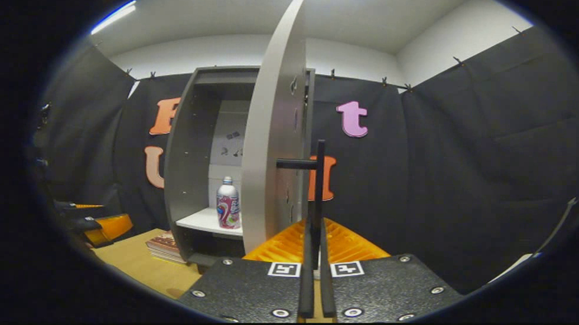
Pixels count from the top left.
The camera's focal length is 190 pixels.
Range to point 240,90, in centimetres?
66.7 cm
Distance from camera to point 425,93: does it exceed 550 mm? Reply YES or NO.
YES
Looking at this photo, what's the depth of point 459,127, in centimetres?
62.0 cm
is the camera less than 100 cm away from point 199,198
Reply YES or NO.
YES
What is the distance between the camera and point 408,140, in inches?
40.2 in
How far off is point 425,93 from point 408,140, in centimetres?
37.4 cm
